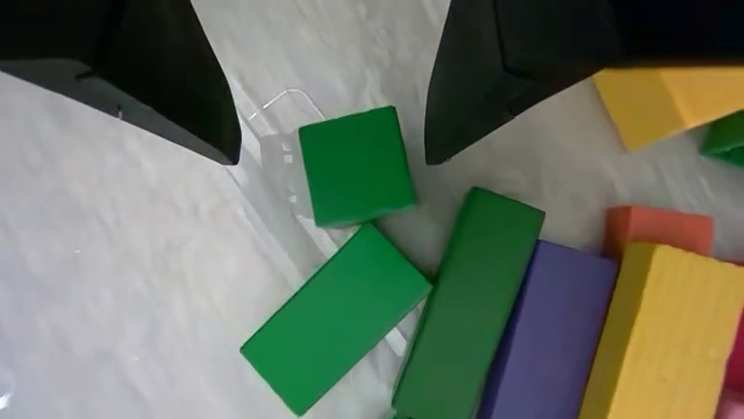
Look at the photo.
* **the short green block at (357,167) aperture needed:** 3.3 centimetres
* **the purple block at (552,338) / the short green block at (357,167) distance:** 8.4 centimetres
